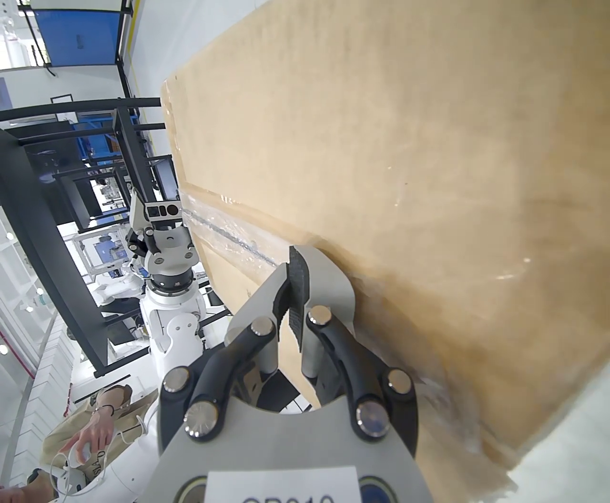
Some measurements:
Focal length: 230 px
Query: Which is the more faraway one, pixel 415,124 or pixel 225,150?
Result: pixel 225,150
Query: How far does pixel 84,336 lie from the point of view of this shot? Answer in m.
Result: approximately 0.650 m
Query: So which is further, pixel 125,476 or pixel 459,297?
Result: pixel 125,476
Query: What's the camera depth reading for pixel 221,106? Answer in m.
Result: approximately 0.168 m
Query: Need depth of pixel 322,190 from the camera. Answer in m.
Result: approximately 0.126 m
